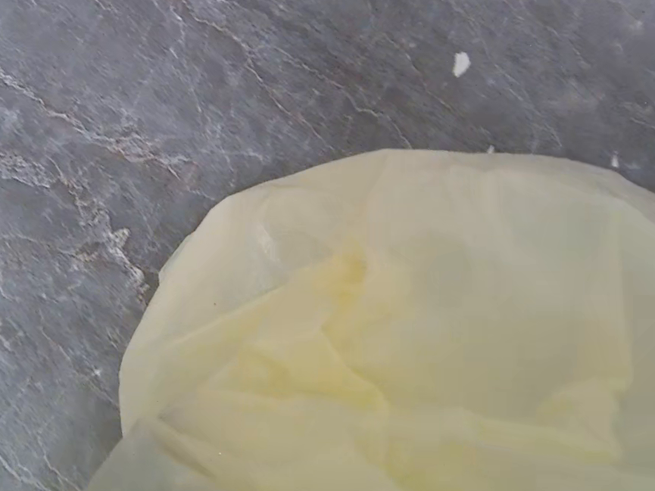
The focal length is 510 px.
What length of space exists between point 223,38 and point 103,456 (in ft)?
0.468

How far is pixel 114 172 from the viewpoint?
162 mm

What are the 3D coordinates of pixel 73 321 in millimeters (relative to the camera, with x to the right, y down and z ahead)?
(-82, 24, 154)

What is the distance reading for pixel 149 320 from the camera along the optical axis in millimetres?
162

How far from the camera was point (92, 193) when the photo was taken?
15.9cm

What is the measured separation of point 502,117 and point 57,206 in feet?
0.574

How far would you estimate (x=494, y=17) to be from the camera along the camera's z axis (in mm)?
229

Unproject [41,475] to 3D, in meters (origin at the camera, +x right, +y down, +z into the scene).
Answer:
(-0.088, 0.068, 0.148)

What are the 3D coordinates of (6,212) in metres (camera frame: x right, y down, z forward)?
(-0.105, -0.009, 0.147)

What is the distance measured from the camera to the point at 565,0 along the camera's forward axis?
0.800ft

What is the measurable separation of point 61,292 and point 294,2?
13.5 centimetres

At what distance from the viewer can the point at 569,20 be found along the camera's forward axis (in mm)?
243

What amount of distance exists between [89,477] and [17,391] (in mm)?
34

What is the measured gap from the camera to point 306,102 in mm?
193

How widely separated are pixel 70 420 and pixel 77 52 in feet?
0.386

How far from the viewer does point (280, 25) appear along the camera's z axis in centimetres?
19.2

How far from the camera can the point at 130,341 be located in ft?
0.528

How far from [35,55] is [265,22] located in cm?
8.8
